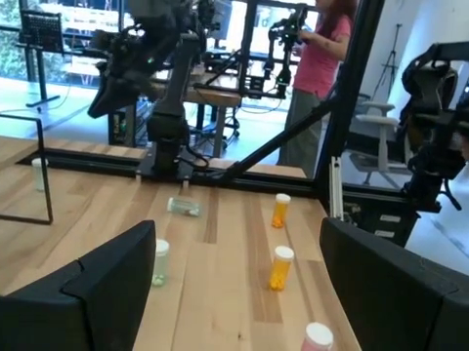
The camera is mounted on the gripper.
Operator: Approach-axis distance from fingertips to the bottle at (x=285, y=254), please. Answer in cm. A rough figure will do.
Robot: Approx. 27 cm.
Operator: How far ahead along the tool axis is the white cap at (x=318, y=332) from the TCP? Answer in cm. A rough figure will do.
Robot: Looks like 15 cm.
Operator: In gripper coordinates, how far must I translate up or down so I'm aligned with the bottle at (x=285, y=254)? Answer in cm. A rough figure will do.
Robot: For the arm to point straight at the bottle at (x=285, y=254), its up/down shift in the end effector's frame is 19 cm down.
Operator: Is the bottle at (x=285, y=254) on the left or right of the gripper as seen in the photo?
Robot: Pretty sure it's right.
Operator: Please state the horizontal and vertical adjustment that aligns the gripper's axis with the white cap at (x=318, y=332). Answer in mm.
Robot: The sideways and vertical offset from the gripper's axis to the white cap at (x=318, y=332) is 98 mm right and 198 mm down.
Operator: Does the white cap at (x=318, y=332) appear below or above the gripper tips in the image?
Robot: In the image, the white cap at (x=318, y=332) is below the gripper tips.
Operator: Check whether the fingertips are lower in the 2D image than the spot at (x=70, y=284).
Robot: No.
